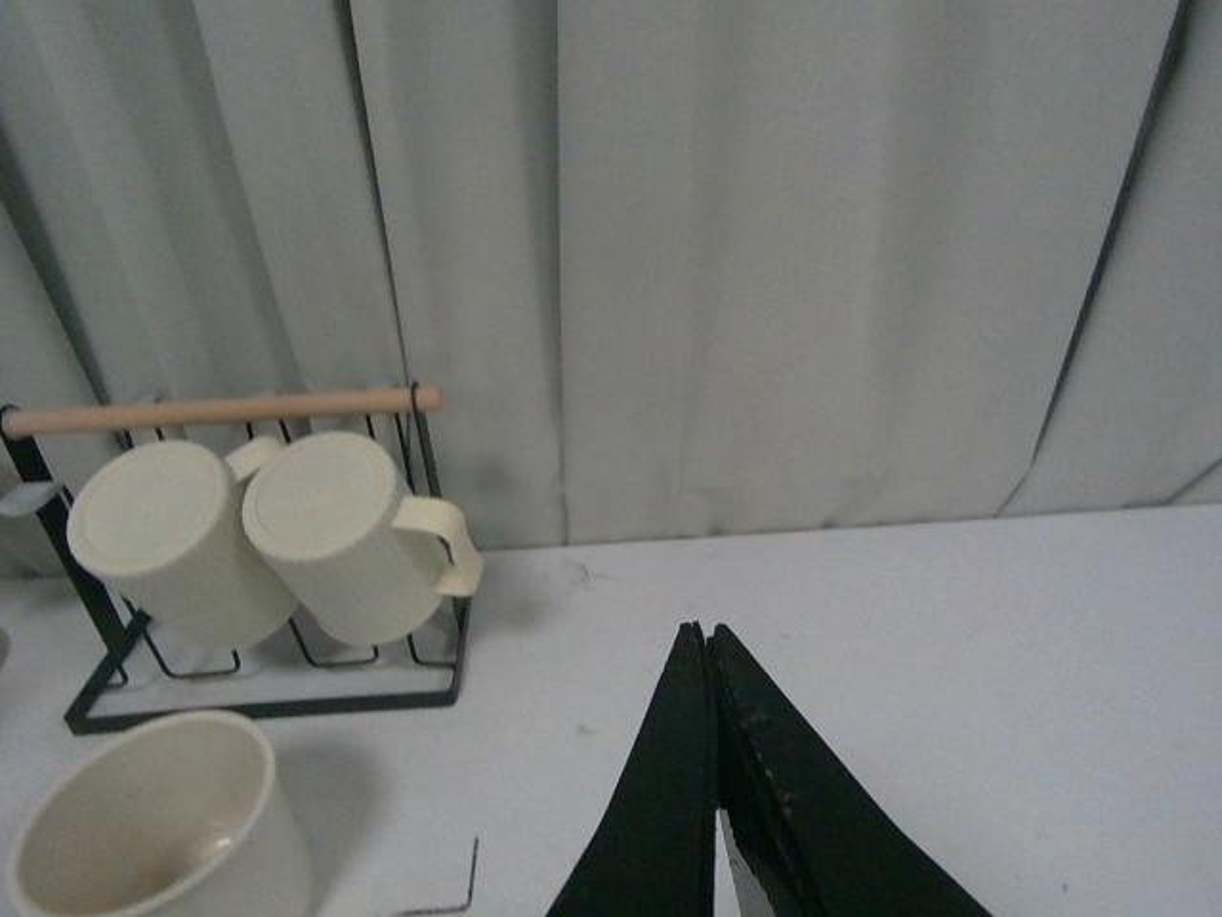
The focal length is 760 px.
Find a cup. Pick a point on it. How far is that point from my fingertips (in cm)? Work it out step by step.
Where the fingertips would meet: pixel (671, 638), depth ≈ 10.0 cm
Cup: pixel (333, 516), depth ≈ 35.4 cm
Ahead = object depth − fingertip depth = 35.4 − 10.0 = 25.4 cm
Right of the fingertips ≈ -13.8 cm
Down from the fingertips ≈ 0.0 cm
Distance = √(ahead² + right² + down²) = √(25.4² + (-13.8)² + 0.0²) = 28.9 cm
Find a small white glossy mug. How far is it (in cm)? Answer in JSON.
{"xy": [155, 520], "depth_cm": 35.0}
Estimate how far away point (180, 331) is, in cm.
43.1
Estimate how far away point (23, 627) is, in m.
0.527
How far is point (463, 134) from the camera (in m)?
0.384
